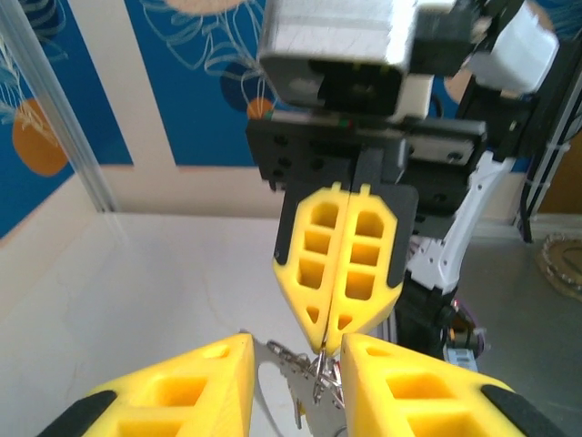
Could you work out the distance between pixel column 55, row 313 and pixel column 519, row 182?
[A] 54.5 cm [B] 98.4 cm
B
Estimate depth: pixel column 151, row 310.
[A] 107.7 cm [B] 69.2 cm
B
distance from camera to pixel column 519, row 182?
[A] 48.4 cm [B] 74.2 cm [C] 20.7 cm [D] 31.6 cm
B
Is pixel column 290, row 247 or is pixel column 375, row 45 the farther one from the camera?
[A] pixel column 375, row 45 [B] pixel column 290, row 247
B
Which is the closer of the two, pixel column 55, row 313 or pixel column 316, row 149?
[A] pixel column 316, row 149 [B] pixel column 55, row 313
A
